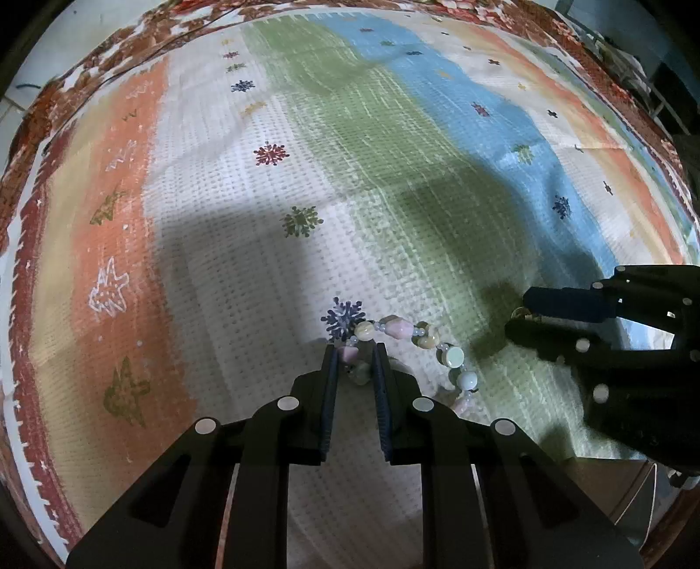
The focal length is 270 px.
As for the point at (384,342) and the striped cloth seen at (394,175), the farther away is the striped cloth seen at (394,175).
From the viewpoint of this photo, the point at (379,290) is 13.3 cm away.
Relative to the camera, the point at (342,254) sits at a depth of 13.7 cm.
The direct distance between the striped cloth seen at (394,175) and the point at (312,399) works out to 13.6 cm.
The image puts the point at (312,399) at a depth of 8.2 cm.
By my estimate, the point at (148,258) is 12.5 cm from the camera.
